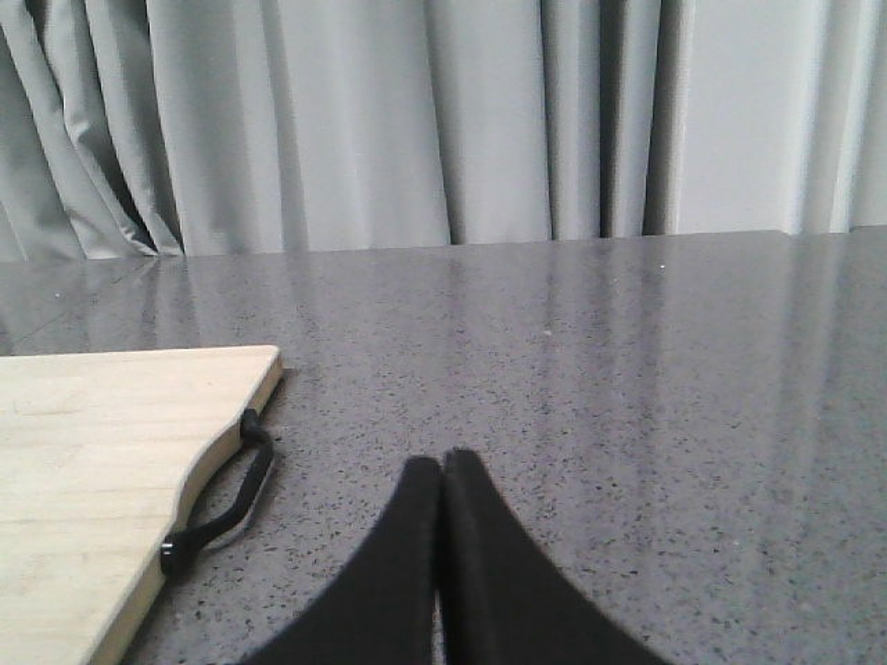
Lining up the fingers on the black strap handle near 183,546 means moving them 9.9cm left and 10.0cm down.
The along-axis distance from the fingertips to the black strap handle near 183,546 works out to 11.4cm.
